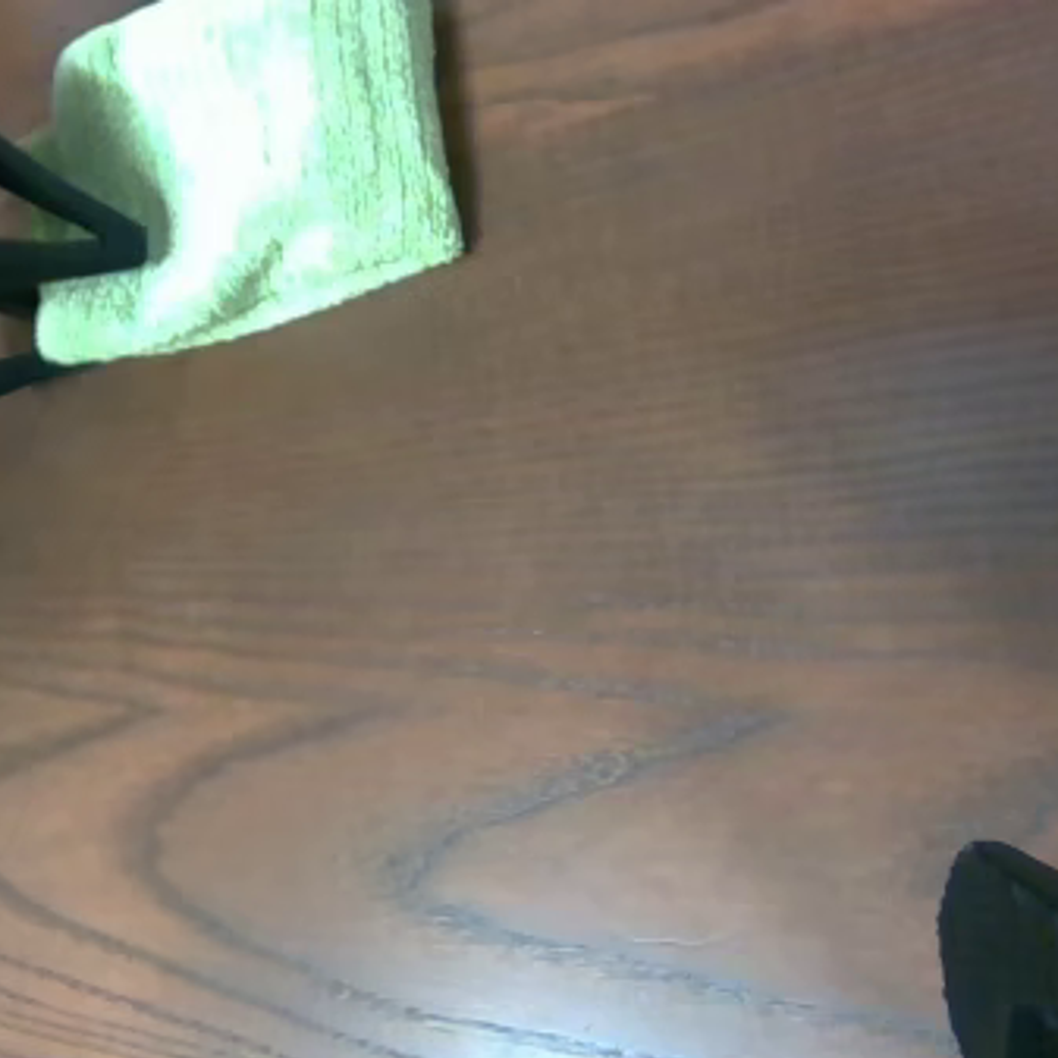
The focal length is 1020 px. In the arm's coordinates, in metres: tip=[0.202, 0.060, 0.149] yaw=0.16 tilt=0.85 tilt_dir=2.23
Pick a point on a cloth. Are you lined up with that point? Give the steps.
Cloth: at (265, 174)
Going straight down, the gripper lands at: (765, 899)
Offset right in the picture ≈ -0.128 m
Offset up in the picture ≈ 0.217 m
Picture right, in the arm's axes = (cos(yaw), sin(yaw)) = (cos(0.16), sin(0.16)) = (0.987, 0.159)
Picture up, in the arm's axes = (-sin(yaw), cos(yaw)) = (-0.159, 0.987)
Move = offset right * picture right + offset up * picture up = -0.128 * (0.987, 0.159) + 0.217 * (-0.159, 0.987) = (-0.161, 0.194) m
Goal = tip + move = (0.202, 0.060) + (-0.161, 0.194) = (0.041, 0.254) m
Length of the move = sqrt((-0.161)^2 + 0.194^2) = 0.252 m
Lined up (within 0.02 m)? 0.252 >= 0.02, so no
